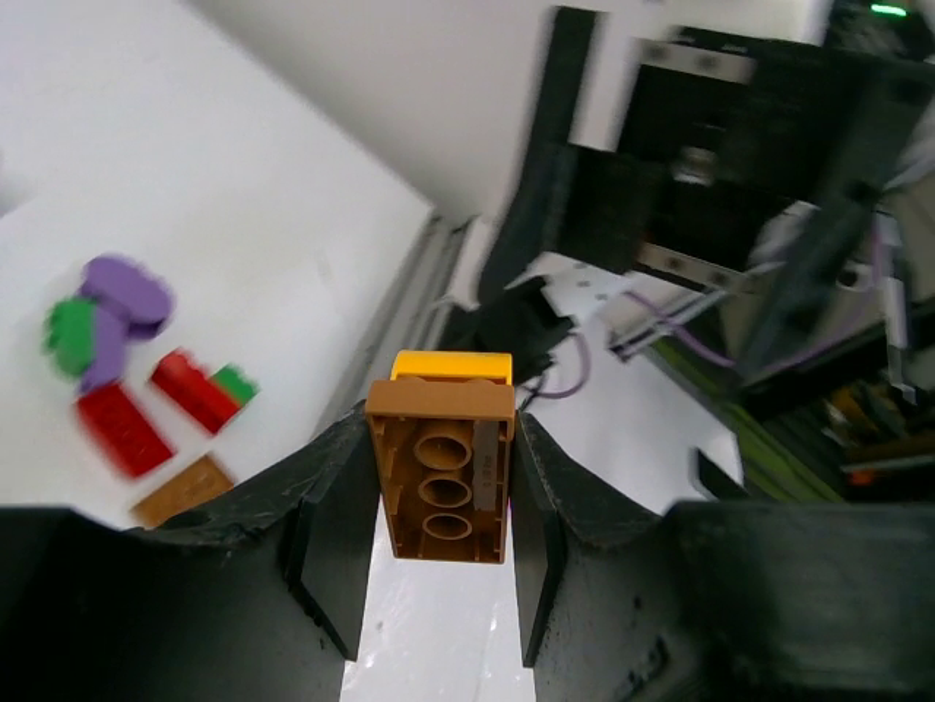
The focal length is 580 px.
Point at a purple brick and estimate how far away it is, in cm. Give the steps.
Pixel: (119, 284)
Opposite edges: (92, 261), (163, 326)
Size in the image = √((163 - 92)² + (326 - 261)²) = 96 px
Actual size ≈ 6.5 cm
Distance from the camera = focal length × actual size / size in the image = 580 × 6.5 / 96 = 39.3 cm
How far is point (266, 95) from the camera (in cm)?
67.5
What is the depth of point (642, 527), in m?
0.071
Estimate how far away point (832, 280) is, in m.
0.200
